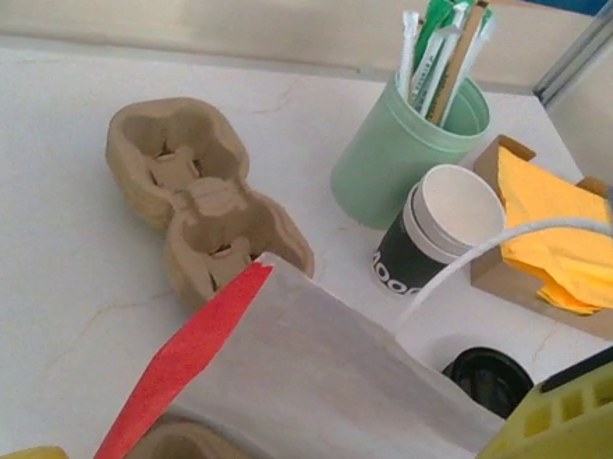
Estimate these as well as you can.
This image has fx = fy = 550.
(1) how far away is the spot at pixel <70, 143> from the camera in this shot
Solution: 0.532 m.
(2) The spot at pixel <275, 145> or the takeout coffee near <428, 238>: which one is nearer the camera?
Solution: The takeout coffee near <428, 238>.
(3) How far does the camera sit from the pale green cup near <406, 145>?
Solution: 0.510 m.
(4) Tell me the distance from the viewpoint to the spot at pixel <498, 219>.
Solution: 0.487 m.
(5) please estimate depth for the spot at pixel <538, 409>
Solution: 0.161 m.
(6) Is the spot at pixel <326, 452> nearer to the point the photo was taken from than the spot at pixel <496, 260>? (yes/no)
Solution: Yes.
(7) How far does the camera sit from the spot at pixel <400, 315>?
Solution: 0.554 m.
